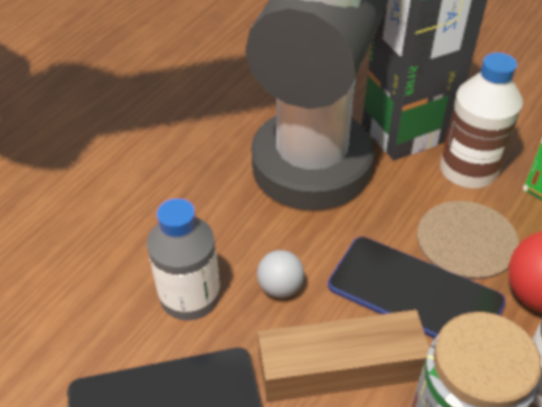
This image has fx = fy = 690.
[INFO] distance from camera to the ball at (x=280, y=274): 603 mm
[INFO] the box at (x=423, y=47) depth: 653 mm
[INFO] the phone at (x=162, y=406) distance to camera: 550 mm
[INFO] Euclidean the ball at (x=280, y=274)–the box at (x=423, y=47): 251 mm
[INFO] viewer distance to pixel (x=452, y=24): 650 mm
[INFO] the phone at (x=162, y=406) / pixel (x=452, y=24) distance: 429 mm
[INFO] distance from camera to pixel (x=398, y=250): 659 mm
